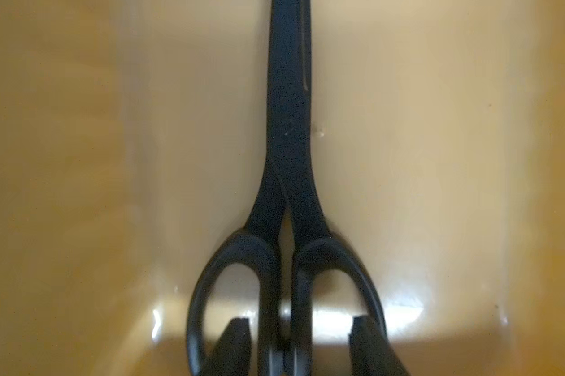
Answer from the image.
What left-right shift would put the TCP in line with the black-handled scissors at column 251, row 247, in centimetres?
Left 1.7 centimetres.

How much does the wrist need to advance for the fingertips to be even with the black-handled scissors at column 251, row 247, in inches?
0.6 inches.

